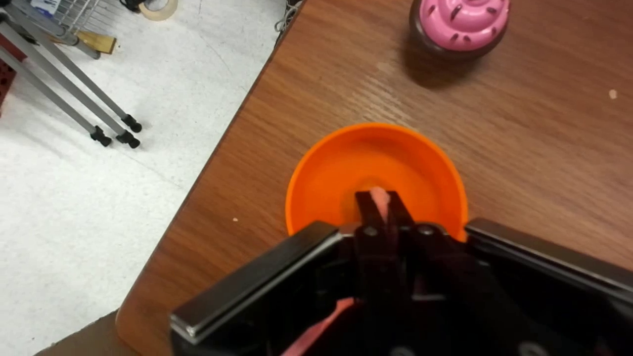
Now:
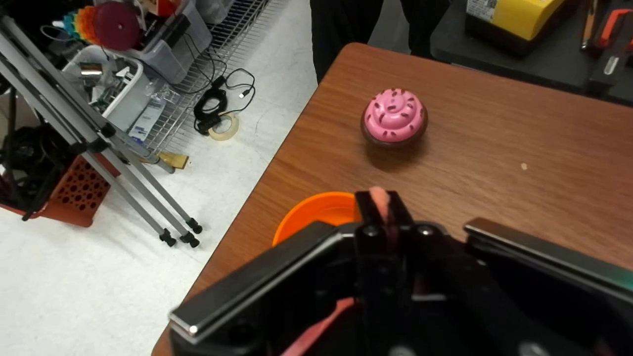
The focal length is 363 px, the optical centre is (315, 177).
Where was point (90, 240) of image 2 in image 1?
[1, 137]
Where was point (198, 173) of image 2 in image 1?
[131, 60]
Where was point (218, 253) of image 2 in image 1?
[198, 193]
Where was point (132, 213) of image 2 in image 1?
[51, 106]
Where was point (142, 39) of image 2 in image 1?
out of view
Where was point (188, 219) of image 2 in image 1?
[123, 116]
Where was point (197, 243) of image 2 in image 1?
[137, 143]
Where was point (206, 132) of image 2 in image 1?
[137, 8]
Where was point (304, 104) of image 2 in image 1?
out of view
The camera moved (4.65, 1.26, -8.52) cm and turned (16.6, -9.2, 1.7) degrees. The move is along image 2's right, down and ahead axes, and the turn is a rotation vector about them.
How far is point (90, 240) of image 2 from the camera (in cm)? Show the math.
In image 1: (1, 137)
Lens distortion: small
Without the rotation = (1, 137) rotated by (-16.6, 9.2, -1.7) degrees = (89, 249)
Parallax in y = 249 - 240 = 9 px, too small to triangulate
Depth by eye ≈ 128.3 cm
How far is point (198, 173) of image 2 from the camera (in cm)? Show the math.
In image 1: (131, 60)
Lens distortion: small
Without the rotation = (131, 60) rotated by (-16.6, 9.2, -1.7) degrees = (204, 177)
Parallax in x = 204 - 198 = 6 px, too small to triangulate
Depth by eye ≈ 128.9 cm
